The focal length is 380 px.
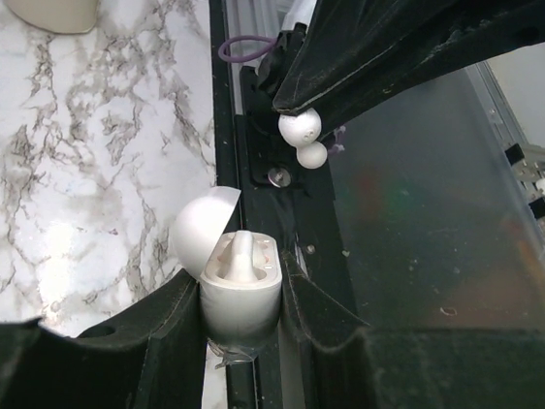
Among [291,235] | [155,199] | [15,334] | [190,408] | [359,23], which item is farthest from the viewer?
[291,235]

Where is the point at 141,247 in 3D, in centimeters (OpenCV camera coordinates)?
(-13.2, 4.3, 37.7)

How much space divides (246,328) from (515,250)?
2.005 ft

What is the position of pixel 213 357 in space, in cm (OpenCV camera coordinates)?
(-5.5, 14.3, 35.1)

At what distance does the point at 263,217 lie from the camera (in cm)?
44.6

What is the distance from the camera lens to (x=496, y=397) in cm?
3.0

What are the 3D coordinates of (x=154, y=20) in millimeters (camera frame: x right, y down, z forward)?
(-169, -263, 542)

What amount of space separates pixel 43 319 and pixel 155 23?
16.65 inches

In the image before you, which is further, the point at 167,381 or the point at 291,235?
the point at 291,235

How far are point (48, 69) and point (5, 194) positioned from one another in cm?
17.2

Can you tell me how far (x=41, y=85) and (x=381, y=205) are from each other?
446 millimetres

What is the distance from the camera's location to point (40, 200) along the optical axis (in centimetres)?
36.2

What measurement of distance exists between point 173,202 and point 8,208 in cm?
15.5

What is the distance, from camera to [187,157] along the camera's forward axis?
449 millimetres

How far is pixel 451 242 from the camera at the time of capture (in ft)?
1.770

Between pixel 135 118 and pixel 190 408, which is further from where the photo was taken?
pixel 135 118

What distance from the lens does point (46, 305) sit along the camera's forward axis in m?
0.320

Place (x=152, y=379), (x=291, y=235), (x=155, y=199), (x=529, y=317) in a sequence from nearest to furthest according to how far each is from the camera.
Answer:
(x=152, y=379)
(x=155, y=199)
(x=291, y=235)
(x=529, y=317)

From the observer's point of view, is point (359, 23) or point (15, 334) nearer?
point (15, 334)

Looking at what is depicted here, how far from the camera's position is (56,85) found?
431 mm

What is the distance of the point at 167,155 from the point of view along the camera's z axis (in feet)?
1.444

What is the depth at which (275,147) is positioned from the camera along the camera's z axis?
0.497 meters

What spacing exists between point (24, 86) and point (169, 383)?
0.461 metres
